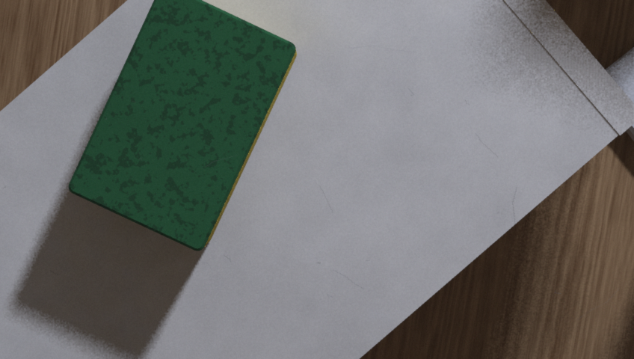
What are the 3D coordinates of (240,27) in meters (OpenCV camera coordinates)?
(-0.029, -0.057, 0.522)

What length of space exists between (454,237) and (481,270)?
0.641 feet

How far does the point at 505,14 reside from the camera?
22.11 inches

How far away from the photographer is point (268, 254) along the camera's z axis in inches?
22.23

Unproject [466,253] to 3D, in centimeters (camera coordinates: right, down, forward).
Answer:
(6.1, 3.0, 56.5)

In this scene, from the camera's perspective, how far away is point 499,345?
75.7cm

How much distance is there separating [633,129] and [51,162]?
12.85 inches

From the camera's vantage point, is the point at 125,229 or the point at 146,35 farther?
the point at 125,229

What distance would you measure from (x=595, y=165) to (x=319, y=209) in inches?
9.53

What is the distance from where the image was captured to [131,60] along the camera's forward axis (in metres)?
0.522

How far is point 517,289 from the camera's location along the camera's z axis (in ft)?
2.480

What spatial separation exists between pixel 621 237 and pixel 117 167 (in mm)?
335

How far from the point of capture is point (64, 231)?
564 mm

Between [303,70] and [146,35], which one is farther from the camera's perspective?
[303,70]

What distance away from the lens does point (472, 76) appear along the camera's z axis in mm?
562

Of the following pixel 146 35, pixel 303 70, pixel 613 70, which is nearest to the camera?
pixel 146 35

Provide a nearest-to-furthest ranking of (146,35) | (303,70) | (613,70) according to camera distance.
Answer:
(146,35)
(303,70)
(613,70)

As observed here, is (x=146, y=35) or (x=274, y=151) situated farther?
(x=274, y=151)

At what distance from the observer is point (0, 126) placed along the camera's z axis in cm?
56.2

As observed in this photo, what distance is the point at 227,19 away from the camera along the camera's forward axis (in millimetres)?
522

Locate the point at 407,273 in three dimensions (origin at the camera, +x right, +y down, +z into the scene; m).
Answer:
(0.036, 0.038, 0.565)

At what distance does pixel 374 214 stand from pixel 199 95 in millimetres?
91

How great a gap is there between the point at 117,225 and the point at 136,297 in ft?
0.099
